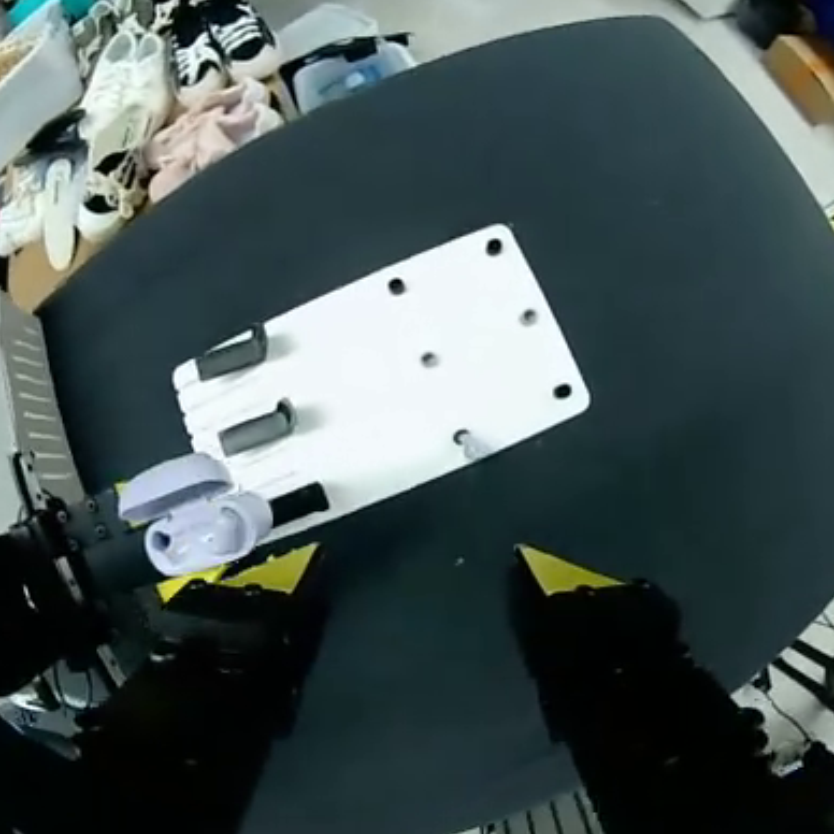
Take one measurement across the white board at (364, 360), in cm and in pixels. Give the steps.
True size ≈ 15.7 cm
Edge pixels: (334, 293), (419, 483)
Size in the image = √((419 - 334)² + (483 - 293)²) = 208 px
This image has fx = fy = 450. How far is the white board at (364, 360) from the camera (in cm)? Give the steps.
Distance from the camera = focal length × true size / size in the image = 450 × 15.7 / 208 = 34.0 cm
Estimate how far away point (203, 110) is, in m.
0.581
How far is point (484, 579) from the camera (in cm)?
31.8
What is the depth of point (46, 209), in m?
0.613
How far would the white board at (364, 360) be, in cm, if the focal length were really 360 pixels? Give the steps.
Distance from the camera = focal length × true size / size in the image = 360 × 15.7 / 208 = 27.2 cm
